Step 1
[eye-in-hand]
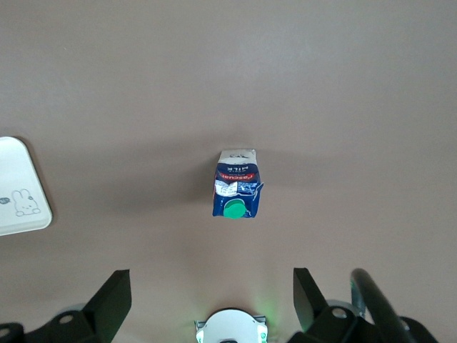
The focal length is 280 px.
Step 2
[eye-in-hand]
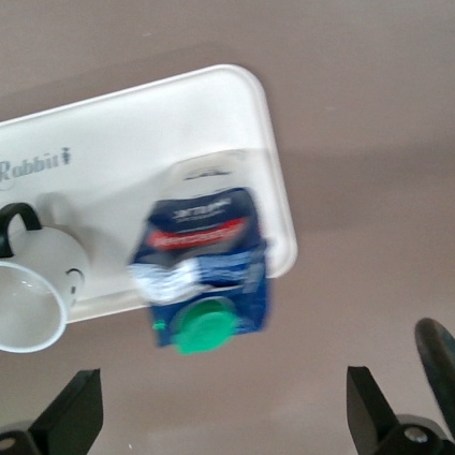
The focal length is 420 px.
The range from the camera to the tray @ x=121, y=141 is 383 mm.
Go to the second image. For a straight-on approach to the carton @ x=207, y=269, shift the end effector 12 mm left and 28 mm up.
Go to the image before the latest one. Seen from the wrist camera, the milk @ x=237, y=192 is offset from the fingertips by 24 mm right.
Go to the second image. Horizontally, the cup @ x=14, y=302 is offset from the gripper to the left.
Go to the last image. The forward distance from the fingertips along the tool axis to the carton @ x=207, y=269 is 59 mm.
